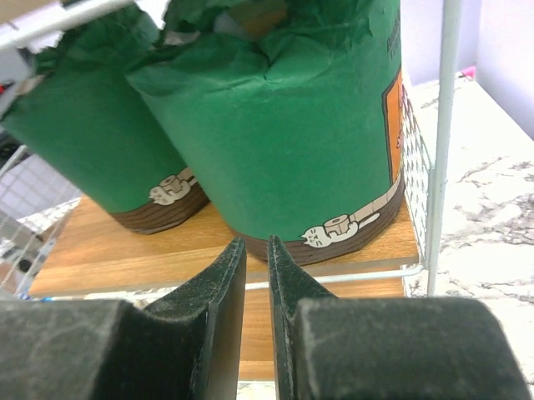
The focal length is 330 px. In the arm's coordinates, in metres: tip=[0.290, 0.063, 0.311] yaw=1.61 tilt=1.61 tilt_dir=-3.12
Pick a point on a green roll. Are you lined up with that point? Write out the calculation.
Green roll: pixel (282, 120)
Spot straight below the gripper: (354, 391)
Gap right in the image ≈ 0.030 m (measured parallel to the ground, though from here the point appears left of the landing spot)
Gap up in the image ≈ 0.016 m
Image right, in the arm's axes = (cos(yaw), sin(yaw)) = (cos(1.61), sin(1.61)) = (-0.039, 0.999)
Image up, in the arm's axes = (-sin(yaw), cos(yaw)) = (-0.999, -0.039)
Move = gap right × image right + gap up × image up = 0.030 × (-0.039, 0.999) + 0.016 × (-0.999, -0.039) = (-0.017, 0.029) m
New position = tip + move = (0.290, 0.063) + (-0.017, 0.029) = (0.273, 0.092) m
Length of the move = √((-0.017)² + 0.029²) = 0.034 m
Lined up (within 0.02 m)? 0.034 ≥ 0.02, so no
